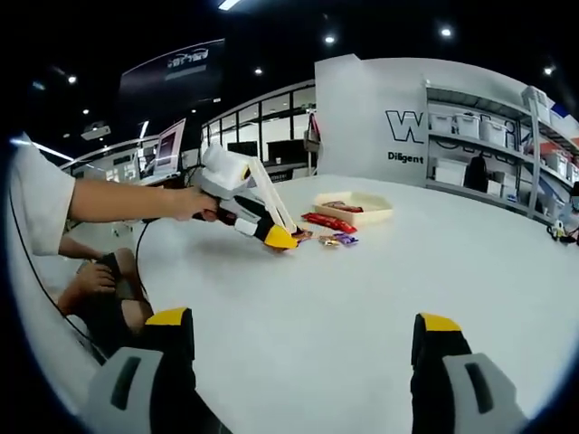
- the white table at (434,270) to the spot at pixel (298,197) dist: 504 mm
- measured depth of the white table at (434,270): 232 mm
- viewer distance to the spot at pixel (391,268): 251 mm
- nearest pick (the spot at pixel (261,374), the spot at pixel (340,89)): The spot at pixel (261,374)
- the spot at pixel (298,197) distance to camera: 658 mm
